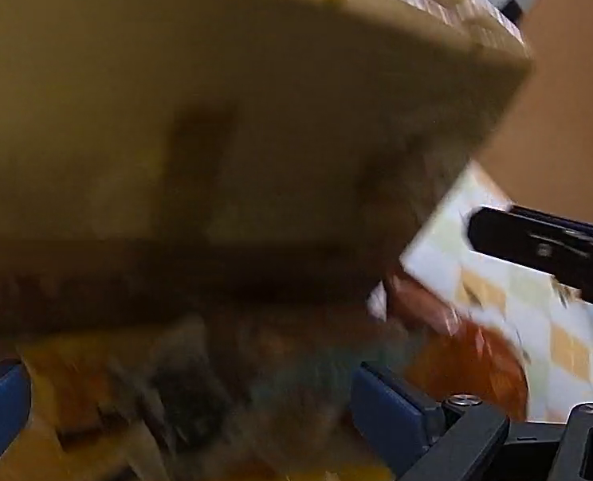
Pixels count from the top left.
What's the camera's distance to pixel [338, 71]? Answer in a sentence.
The depth of pixel [338, 71] is 9.4 inches.
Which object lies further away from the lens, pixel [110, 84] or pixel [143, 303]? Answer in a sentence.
Of pixel [110, 84] and pixel [143, 303], the one sitting further away is pixel [143, 303].
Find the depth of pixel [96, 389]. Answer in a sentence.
The camera is separated from pixel [96, 389] by 10.7 inches.
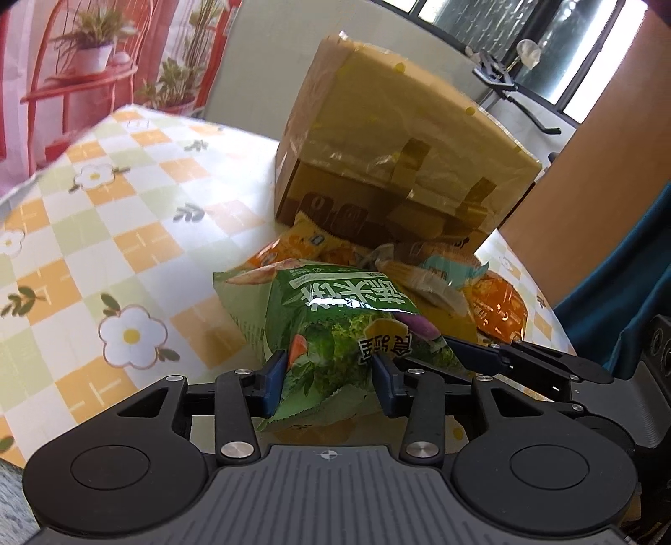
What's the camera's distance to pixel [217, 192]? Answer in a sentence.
The depth of pixel [217, 192] is 14.0 inches.
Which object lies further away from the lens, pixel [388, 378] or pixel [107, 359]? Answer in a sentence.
Of pixel [388, 378] and pixel [107, 359], the one sitting further away is pixel [107, 359].
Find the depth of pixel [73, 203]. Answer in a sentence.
The camera is separated from pixel [73, 203] by 9.6 inches.
